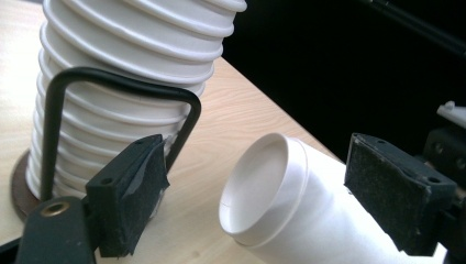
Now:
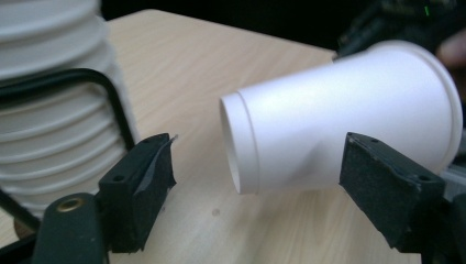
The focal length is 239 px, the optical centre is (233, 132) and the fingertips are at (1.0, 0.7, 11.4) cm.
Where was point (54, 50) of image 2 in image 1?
[182, 71]
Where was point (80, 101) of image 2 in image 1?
[167, 112]
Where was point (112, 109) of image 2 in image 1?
[181, 127]
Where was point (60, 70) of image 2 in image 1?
[176, 87]
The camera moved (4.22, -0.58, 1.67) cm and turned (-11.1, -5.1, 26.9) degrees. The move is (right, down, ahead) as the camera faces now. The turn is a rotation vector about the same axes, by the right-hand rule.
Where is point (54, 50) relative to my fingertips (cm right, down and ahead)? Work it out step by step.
In image 1: (182, 71)
Lens distortion: small
Without the rotation = (182, 71) rotated by (11.1, 5.1, -26.9) degrees = (167, 49)
Shift in x = 167 - 54 = 113 px
Pixels from centre = 167 - 233 = -66 px
Depth = (focal length * move right - pixels from centre * move ahead) / shift = (239 * 4.22 - (-66) * 1.67) / 113 = (1008.58 - (-110.22)) / 113 = 1118.8 / 113 = 9.9 cm
Right of the camera = (x - centre x) * depth / focal length = (54 - 233) * 9.9 / 239 = -7.4 cm
Down from the camera = (y - centre y) * depth / focal length = (50 - 132) * 9.9 / 239 = -3.4 cm
Offset = (right, down, depth) - fingertips = (-7.4, -3.4, 9.9) - (1.0, 0.7, 11.4) = (-8.4, -4.1, -1.5) cm
Between the fingers? no
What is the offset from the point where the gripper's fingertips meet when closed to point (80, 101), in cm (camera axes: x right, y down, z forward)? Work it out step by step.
In image 1: (167, 112)
Lens distortion: small
Without the rotation = (167, 112) rotated by (11.1, 5.1, -26.9) degrees = (175, 94)
Shift in x = 175 - 80 = 95 px
Pixels from centre = 175 - 233 = -58 px
Depth = (focal length * move right - pixels from centre * move ahead) / shift = (239 * 4.22 - (-58) * 1.67) / 95 = (1008.58 - (-96.86)) / 95 = 1105.44 / 95 = 11.6 cm
Right of the camera = (x - centre x) * depth / focal length = (80 - 233) * 11.6 / 239 = -7.4 cm
Down from the camera = (y - centre y) * depth / focal length = (101 - 132) * 11.6 / 239 = -1.5 cm
Offset = (right, down, depth) - fingertips = (-7.4, -1.5, 11.6) - (1.0, 0.7, 11.4) = (-8.4, -2.2, 0.2) cm
Between the fingers? no
